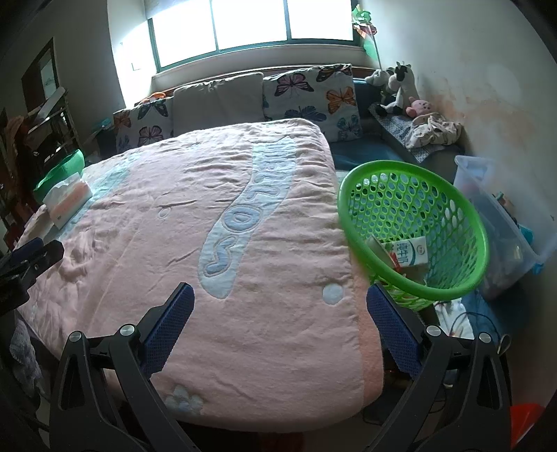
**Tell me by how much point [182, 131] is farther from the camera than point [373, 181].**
roughly 31.2 inches

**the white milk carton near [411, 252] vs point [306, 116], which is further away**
point [306, 116]

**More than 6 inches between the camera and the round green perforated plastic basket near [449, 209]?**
yes

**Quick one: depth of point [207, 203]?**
roughly 13.0 inches

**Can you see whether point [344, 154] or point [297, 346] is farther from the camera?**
point [344, 154]

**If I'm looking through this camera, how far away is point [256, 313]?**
roughly 7.8 inches

